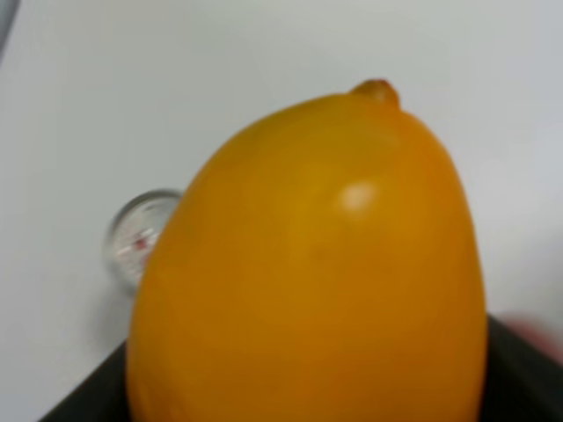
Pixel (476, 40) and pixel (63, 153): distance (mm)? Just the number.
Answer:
326
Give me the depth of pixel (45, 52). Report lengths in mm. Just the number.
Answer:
448
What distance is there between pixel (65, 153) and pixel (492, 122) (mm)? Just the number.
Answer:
317
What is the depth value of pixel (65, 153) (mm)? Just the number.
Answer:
412
